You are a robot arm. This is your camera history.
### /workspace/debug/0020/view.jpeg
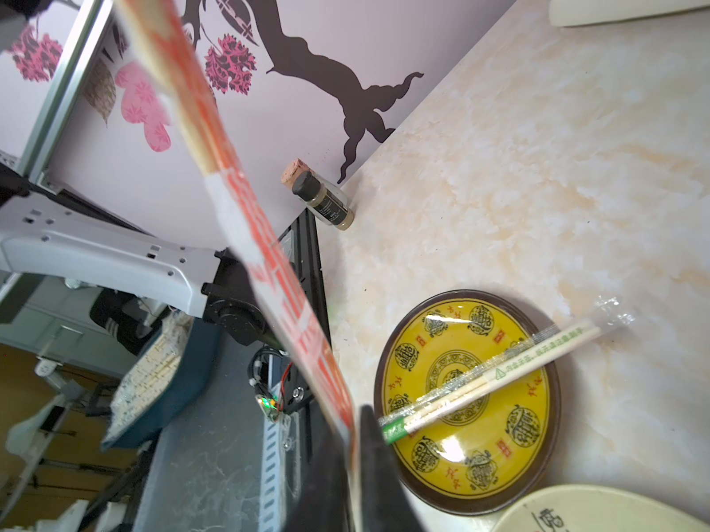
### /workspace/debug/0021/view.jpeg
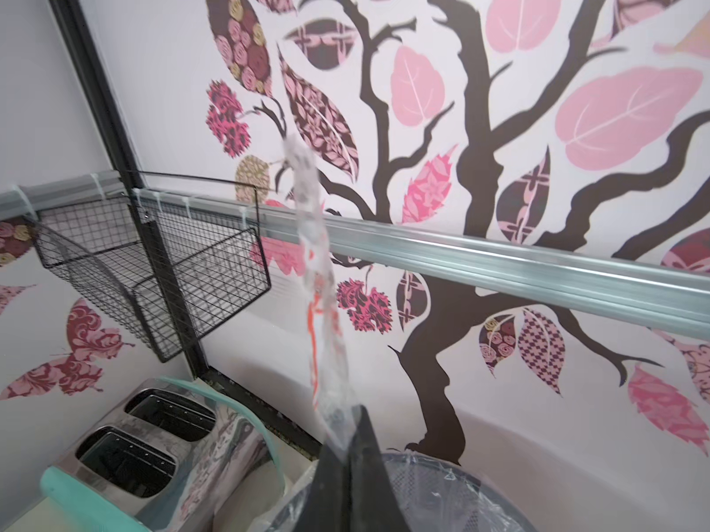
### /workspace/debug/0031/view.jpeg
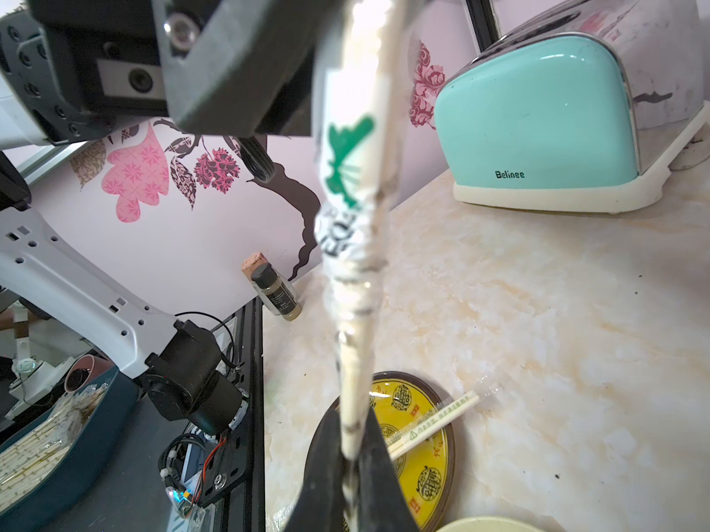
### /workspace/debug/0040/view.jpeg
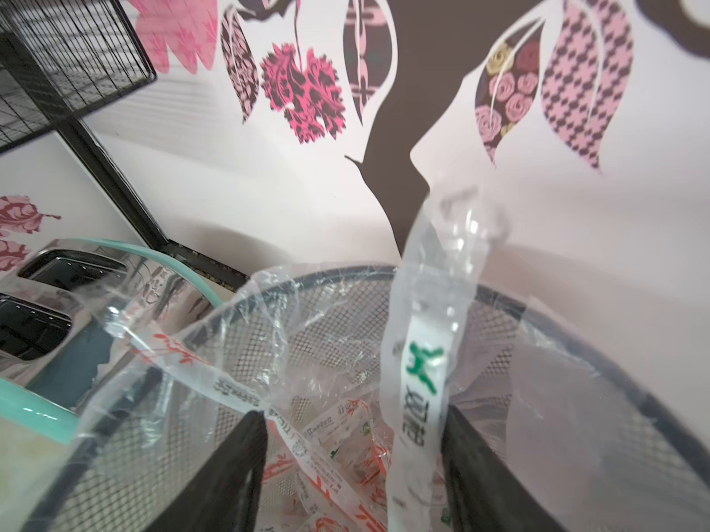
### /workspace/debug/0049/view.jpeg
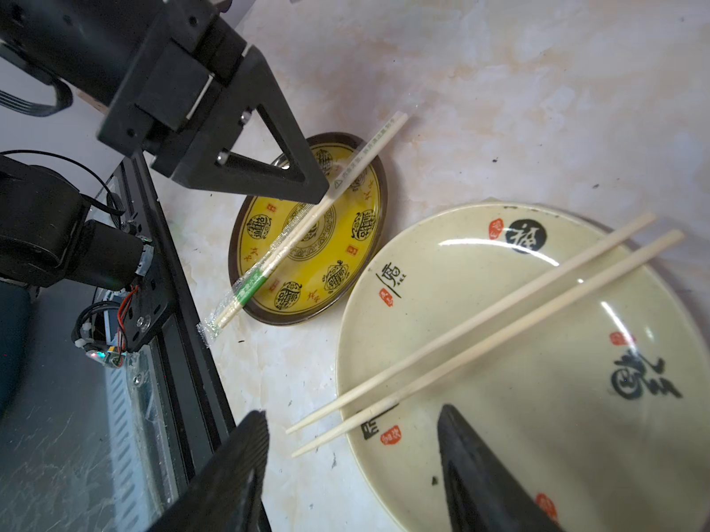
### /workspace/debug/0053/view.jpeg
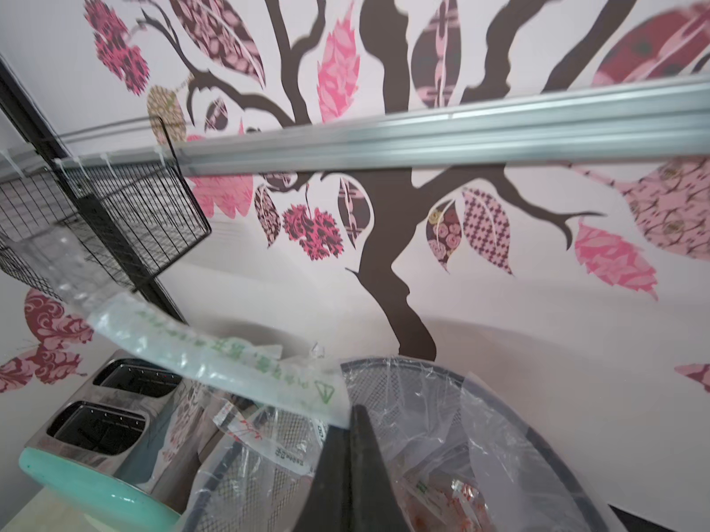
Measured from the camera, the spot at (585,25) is 16.5 cm away.
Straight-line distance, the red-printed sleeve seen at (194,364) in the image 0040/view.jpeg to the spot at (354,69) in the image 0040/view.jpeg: 20.4 cm.
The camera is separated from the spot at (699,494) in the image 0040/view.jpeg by 9.3 cm.
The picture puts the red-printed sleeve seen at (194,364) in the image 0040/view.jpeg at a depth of 13.4 cm.
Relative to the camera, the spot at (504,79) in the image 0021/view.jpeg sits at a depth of 21.3 cm.
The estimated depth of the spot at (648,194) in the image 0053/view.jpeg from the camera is 20.0 cm.
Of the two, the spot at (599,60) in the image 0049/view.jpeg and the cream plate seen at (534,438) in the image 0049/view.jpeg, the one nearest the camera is the cream plate seen at (534,438) in the image 0049/view.jpeg.
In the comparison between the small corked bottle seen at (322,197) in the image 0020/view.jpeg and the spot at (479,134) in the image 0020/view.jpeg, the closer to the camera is the spot at (479,134) in the image 0020/view.jpeg.
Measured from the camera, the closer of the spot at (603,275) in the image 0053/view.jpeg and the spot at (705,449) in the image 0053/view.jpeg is the spot at (603,275) in the image 0053/view.jpeg.
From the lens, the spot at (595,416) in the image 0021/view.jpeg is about 28.5 cm away.
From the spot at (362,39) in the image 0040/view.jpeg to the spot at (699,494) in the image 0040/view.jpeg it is 25.1 cm.
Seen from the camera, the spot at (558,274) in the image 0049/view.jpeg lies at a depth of 13.1 cm.
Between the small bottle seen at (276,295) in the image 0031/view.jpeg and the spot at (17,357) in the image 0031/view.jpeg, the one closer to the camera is the small bottle seen at (276,295) in the image 0031/view.jpeg.
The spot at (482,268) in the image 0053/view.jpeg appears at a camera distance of 28.9 cm.
